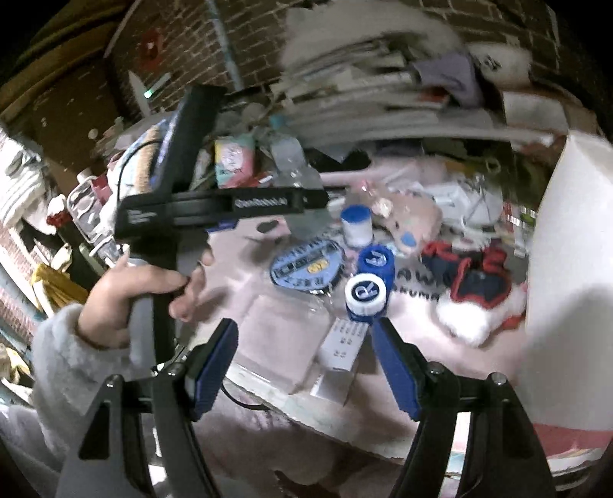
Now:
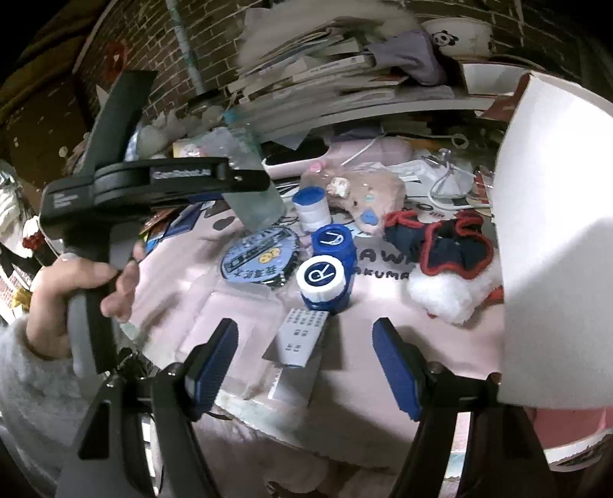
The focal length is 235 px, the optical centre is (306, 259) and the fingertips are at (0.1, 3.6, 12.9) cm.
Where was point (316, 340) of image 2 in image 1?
[359, 349]
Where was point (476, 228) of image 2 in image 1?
[499, 264]
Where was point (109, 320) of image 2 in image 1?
[174, 320]
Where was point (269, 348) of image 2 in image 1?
[316, 352]
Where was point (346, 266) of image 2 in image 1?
[387, 286]
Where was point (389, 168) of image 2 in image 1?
[427, 190]
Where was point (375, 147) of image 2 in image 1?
[415, 165]
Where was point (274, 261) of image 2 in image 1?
[322, 272]
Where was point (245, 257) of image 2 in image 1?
[295, 265]
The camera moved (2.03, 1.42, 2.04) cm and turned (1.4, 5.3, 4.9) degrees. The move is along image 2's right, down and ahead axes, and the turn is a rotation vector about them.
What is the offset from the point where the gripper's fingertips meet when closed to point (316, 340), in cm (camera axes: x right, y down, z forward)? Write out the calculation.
Match in image 1: (359, 349)
Lens distortion: too large to triangulate
Depth by eye ≈ 12.4 cm
Right of the camera ≈ 0.6 cm
Down from the camera ≈ 4.5 cm
From the fingertips = (right, down, depth) - fingertips = (0.6, 4.5, 12.4) - (0.1, 3.6, 12.9) = (0.5, 0.9, -0.5) cm
Between the fingers? yes
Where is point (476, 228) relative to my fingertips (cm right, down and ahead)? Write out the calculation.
Match in image 1: (499, 264)
Lens distortion: too large to triangulate
Depth by eye ≈ 11.5 cm
Right of the camera ≈ 10.4 cm
Down from the camera ≈ -1.9 cm
From the fingertips = (right, down, depth) - fingertips = (10.4, -1.9, 11.5) - (0.1, 3.6, 12.9) = (10.3, -5.5, -1.4) cm
Between the fingers? no
